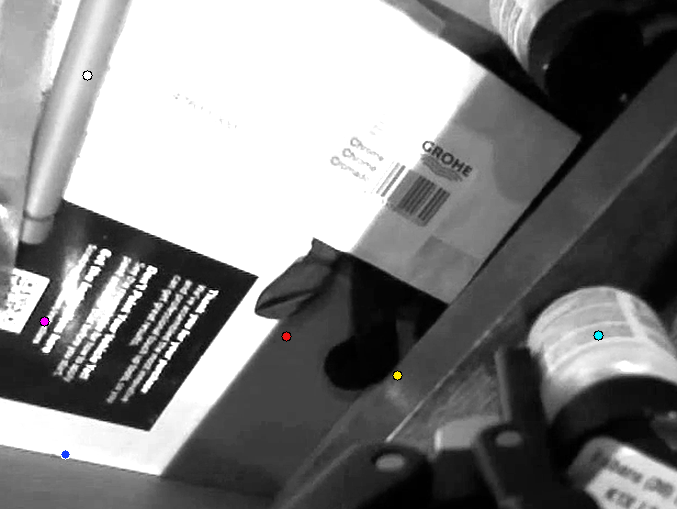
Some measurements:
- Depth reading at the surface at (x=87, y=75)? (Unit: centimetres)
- roughly 24.1 cm
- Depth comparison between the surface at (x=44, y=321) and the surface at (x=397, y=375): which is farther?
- the surface at (x=44, y=321)
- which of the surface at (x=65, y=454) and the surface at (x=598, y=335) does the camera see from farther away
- the surface at (x=65, y=454)
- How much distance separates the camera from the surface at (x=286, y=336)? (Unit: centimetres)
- roughly 32.5 cm
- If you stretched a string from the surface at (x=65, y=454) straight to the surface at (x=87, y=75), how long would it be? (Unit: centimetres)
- roughly 17.2 cm
